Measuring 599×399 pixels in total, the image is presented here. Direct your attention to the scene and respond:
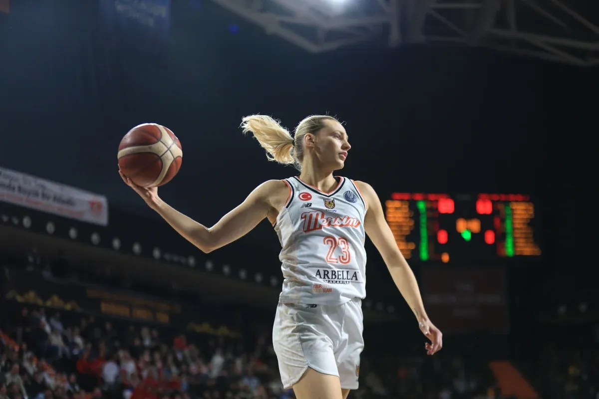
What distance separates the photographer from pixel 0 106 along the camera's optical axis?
11555mm

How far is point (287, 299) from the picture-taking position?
3.66 metres

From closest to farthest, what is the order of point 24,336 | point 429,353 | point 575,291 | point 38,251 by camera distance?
point 429,353
point 24,336
point 38,251
point 575,291

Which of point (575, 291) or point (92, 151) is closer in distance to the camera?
point (92, 151)

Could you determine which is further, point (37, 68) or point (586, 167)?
point (586, 167)

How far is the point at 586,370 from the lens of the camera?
62.0 ft

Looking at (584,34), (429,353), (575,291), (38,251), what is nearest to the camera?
(429,353)

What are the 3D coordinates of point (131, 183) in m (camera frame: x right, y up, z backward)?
(-0.87, 0.08, -3.79)

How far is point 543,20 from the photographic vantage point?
1742cm

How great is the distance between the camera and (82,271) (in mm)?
15242

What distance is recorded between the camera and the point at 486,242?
15.4m

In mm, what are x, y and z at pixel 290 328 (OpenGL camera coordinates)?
(-45, -635, -3605)

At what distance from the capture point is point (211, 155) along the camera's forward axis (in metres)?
17.7

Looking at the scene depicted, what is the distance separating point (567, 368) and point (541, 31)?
892 cm

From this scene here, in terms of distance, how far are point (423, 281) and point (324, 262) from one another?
552 inches

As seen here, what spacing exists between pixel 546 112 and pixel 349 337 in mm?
17592

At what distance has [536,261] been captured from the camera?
15641mm

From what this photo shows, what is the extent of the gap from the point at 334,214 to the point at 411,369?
55.4 feet

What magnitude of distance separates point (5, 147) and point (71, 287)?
11.0 feet

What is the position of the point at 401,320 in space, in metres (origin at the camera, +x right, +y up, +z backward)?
(3.47, -4.12, -25.02)

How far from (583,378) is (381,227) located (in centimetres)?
1614

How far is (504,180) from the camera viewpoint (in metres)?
19.5
